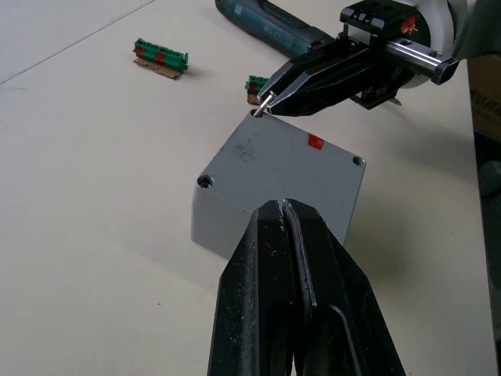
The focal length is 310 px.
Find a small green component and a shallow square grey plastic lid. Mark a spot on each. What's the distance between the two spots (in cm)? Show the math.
Small green component: pixel (149, 51), depth ≈ 27.3 cm
Shallow square grey plastic lid: pixel (267, 160), depth ≈ 16.5 cm
Difference in the image plane ≈ 14.7 cm
Depth difference = 27.3 - 16.5 = 10.8 cm
Straight-line distance = √(difference in the image plane² + depth difference²) = √(14.7² + 10.8²) = 18.2 cm
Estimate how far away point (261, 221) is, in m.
0.077
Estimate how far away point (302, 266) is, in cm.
6.5
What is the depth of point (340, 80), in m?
0.175
